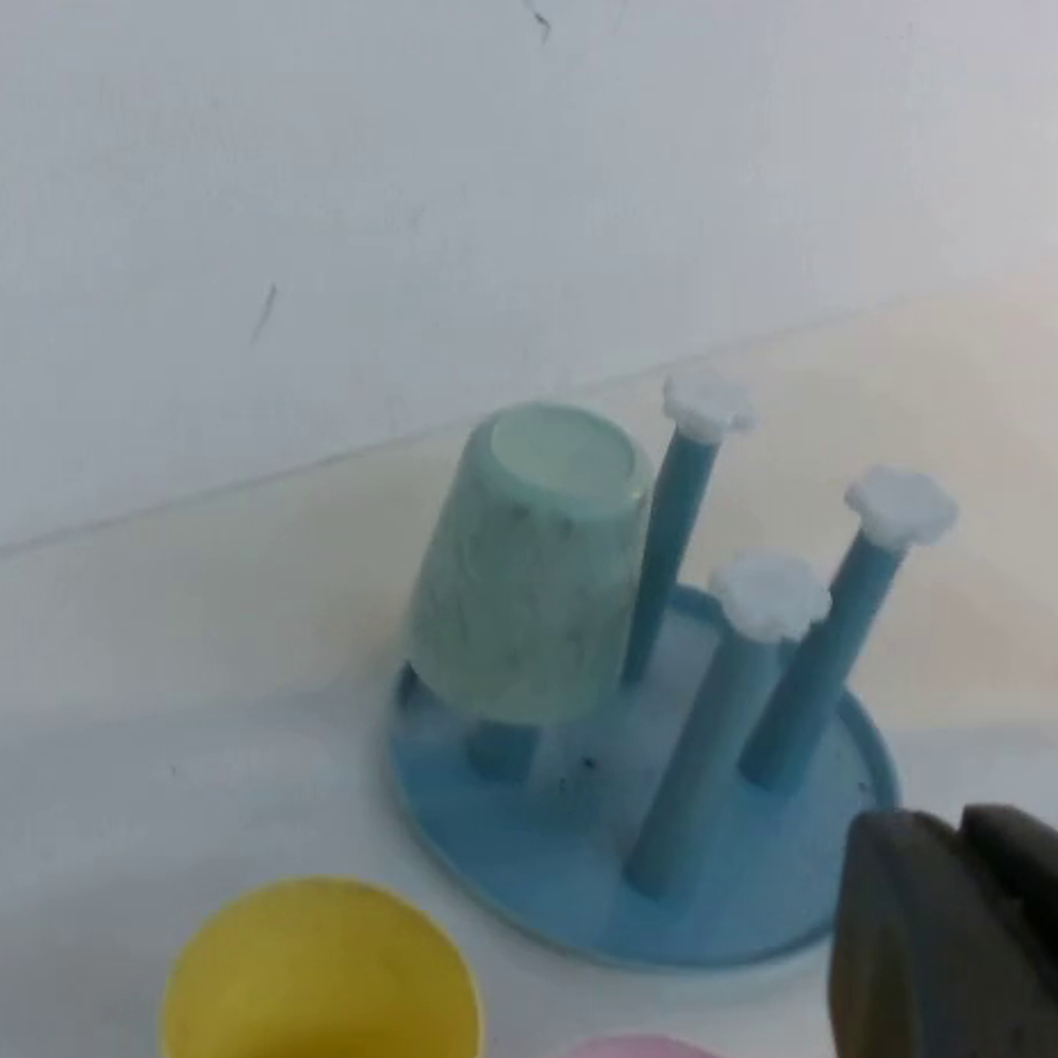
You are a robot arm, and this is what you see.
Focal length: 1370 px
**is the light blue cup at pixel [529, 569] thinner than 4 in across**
Yes

